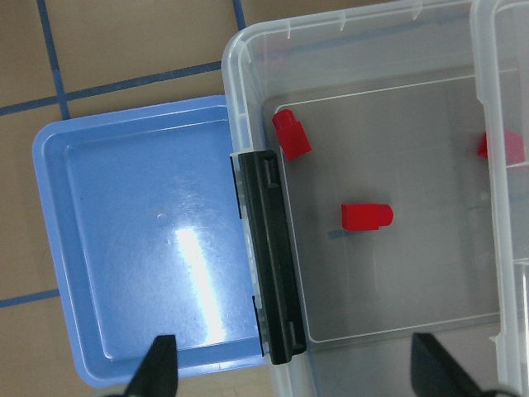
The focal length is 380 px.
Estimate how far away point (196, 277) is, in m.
0.493
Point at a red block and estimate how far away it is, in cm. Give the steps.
Position in the image: (359, 217)
Endpoints: (342, 218), (393, 215)
Span in the image = sqrt((393 - 342)^2 + (218 - 215)^2) = 51 px
Physical span: about 6.1 cm
Distance from the camera = focal length * physical span / span in the image = 380 * 6.1 / 51 = 45.5 cm
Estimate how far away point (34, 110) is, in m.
0.481
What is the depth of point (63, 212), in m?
0.472
